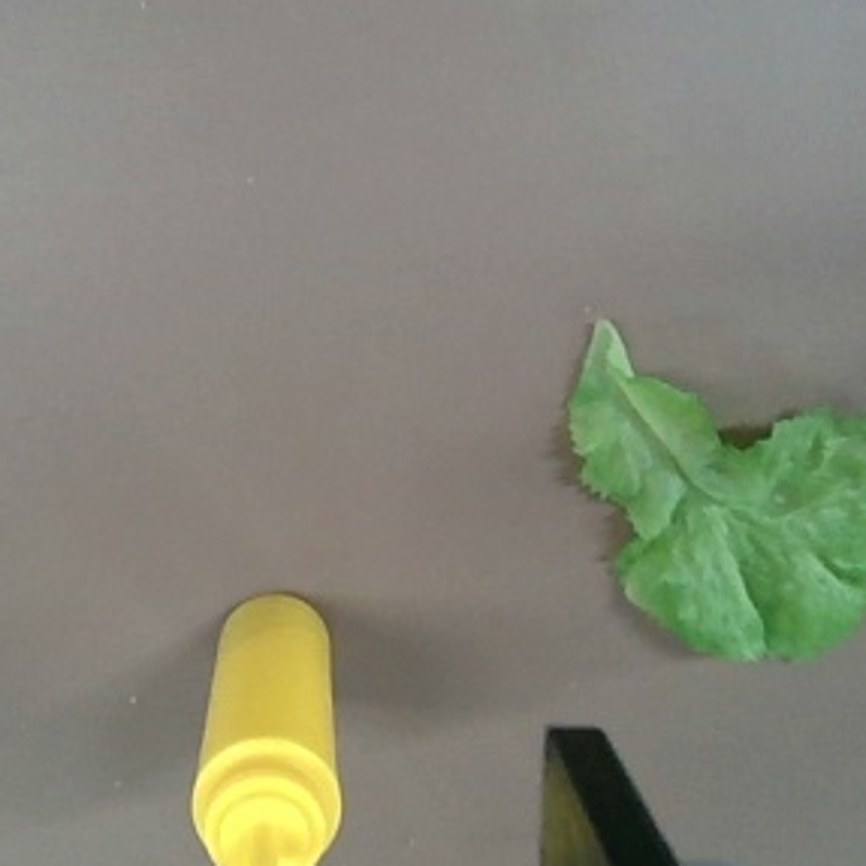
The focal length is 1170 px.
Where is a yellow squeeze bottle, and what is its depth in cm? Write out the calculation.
Pixel: (264, 789)
Endpoints: (199, 831), (338, 802)
Apparent size = √((338 − 199)² + (831 − 802)²) = 142 px
True size ≈ 4.5 cm
Depth = focal length × true size / apparent size = 1170 × 4.5 / 142 = 37.1 cm
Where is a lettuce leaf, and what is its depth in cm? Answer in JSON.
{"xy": [758, 547], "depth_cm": 48.8}
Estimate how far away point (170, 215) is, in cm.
48.0
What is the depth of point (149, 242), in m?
0.481
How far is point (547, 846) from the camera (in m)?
0.143
